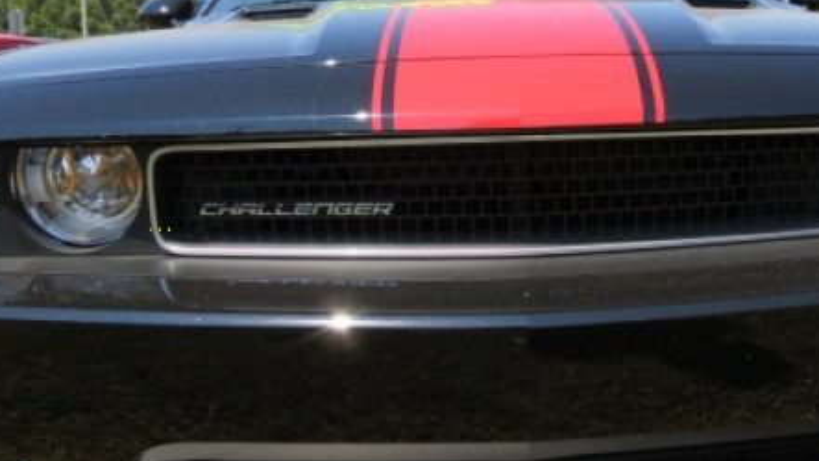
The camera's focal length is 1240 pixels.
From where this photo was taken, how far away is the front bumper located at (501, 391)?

It's roughly 1.60 m from the lens.

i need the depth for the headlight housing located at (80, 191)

I'd say 1.70 m.

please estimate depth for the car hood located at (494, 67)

Approximately 1.66 m.

